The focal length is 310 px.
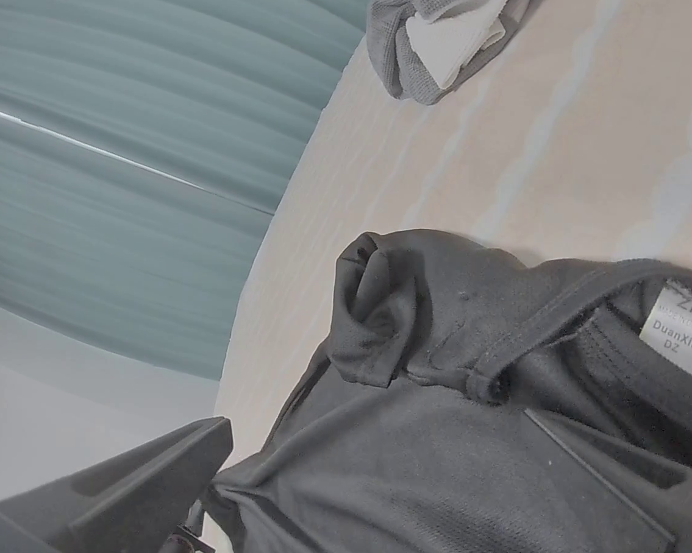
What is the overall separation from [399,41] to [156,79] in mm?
1446

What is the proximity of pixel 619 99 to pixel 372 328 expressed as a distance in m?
0.154

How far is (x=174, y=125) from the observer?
4.273ft

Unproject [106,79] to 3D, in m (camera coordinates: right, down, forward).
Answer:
(-1.131, -0.893, 1.106)

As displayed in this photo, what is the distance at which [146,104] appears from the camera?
48.01 inches

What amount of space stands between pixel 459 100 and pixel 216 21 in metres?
1.413

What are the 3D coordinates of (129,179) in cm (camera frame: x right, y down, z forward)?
(-113.6, -48.9, 142.7)

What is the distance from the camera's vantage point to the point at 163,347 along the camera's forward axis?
218.7 cm

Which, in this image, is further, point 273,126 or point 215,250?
point 215,250

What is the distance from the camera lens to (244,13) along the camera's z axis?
41.09 inches

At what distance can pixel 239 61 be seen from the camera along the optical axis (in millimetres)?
1171

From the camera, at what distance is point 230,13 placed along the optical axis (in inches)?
40.81

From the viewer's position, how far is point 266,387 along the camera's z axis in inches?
18.44

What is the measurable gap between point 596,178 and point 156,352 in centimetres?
270.5

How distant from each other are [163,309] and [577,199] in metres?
2.302

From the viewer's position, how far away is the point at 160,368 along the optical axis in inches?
90.36

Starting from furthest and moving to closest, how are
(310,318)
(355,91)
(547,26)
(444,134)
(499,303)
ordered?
(355,91) → (310,318) → (444,134) → (547,26) → (499,303)

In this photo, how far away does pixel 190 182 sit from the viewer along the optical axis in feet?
4.875

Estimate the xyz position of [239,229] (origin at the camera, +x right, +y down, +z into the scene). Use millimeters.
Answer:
(-588, -255, 1684)

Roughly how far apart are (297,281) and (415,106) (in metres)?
0.307

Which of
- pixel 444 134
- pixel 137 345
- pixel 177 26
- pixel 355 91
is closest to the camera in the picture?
pixel 444 134

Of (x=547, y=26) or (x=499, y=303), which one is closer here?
(x=499, y=303)
